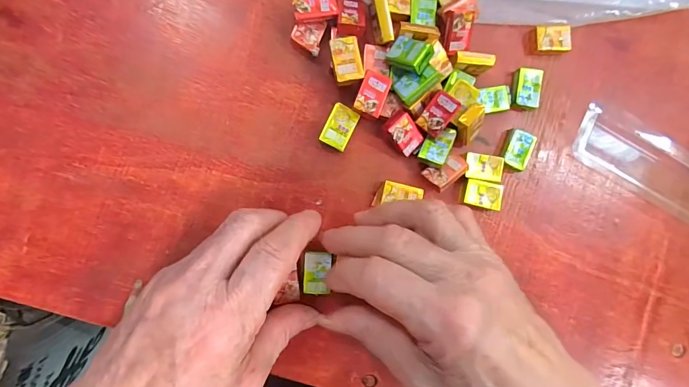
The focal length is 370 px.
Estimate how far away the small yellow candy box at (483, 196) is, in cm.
24.0
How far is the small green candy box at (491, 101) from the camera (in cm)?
24.2
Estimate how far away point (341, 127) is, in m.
0.223
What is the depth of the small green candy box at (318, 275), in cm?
22.1
